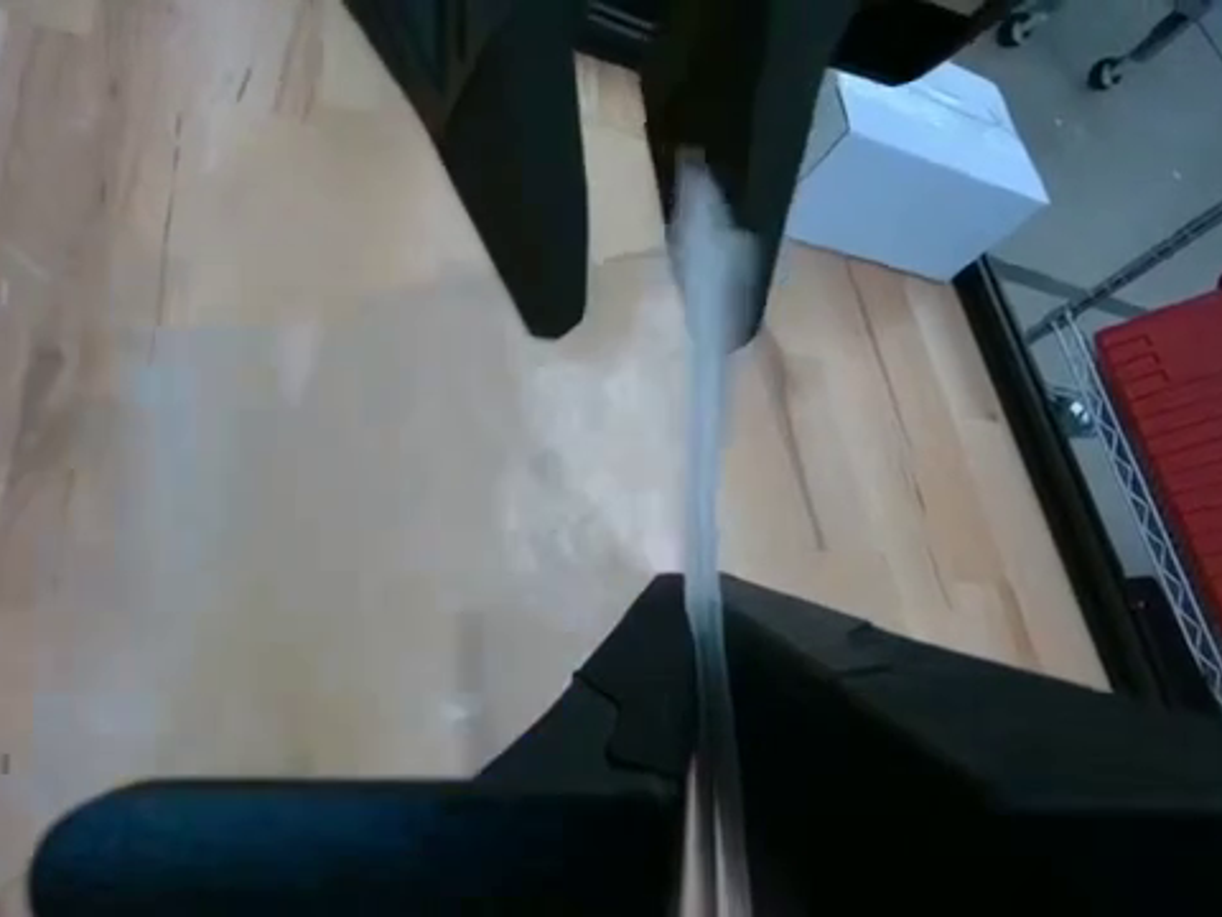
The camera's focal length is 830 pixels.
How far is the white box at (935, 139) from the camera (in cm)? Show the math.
Actual span ≈ 12.3 cm
Opposite edges: (901, 268), (955, 66)
Span in pixels = √((955 − 901)² + (268 − 66)²) = 209 px
Distance from the camera = focal length × actual span / span in pixels = 830 × 12.3 / 209 = 48.8 cm
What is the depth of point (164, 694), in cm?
23.3
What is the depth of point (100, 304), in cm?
27.5
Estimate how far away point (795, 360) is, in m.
0.43
